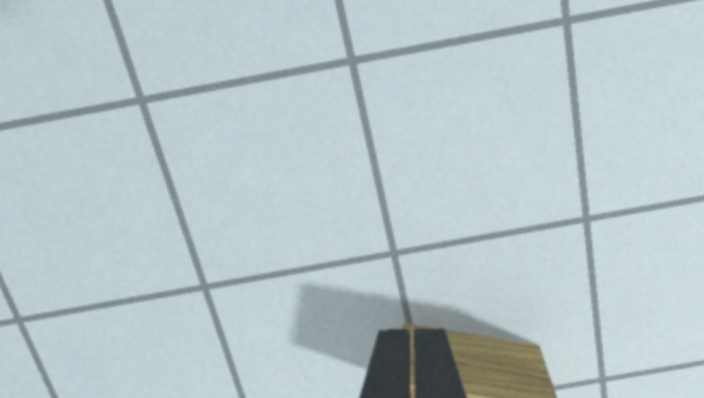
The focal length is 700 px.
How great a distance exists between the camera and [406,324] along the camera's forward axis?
220 millimetres

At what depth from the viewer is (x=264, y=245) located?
0.214 meters

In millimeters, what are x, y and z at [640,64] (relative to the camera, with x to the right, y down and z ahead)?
(80, -37, 188)

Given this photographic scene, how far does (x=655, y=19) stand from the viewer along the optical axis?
7.21 inches

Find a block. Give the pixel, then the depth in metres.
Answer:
(502,393), 0.193 metres

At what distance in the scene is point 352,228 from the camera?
0.210 meters

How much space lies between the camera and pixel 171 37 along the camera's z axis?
0.637ft

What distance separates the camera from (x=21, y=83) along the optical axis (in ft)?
0.661

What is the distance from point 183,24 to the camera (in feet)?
0.632

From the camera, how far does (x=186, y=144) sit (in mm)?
204

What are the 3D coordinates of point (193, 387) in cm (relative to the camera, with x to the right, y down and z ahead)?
(-5.1, 6.1, 23.4)

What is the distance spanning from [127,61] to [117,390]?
107 millimetres
